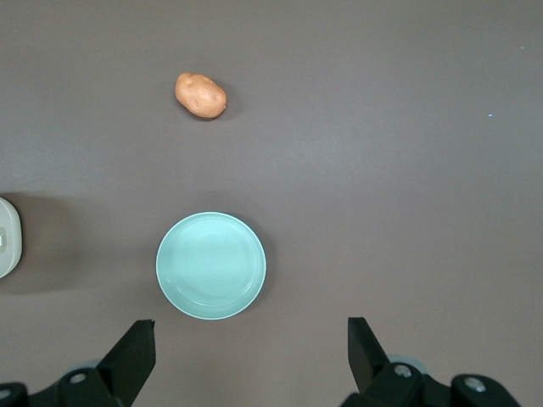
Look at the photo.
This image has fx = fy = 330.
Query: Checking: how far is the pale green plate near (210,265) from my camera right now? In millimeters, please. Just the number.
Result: 611
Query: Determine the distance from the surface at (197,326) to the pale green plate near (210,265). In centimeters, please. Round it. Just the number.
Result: 12
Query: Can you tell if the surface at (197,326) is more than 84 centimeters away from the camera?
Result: no
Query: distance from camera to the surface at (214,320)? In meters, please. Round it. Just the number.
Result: 0.62
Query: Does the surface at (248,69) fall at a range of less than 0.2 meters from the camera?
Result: no
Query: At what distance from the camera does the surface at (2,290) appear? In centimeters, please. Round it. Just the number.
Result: 61
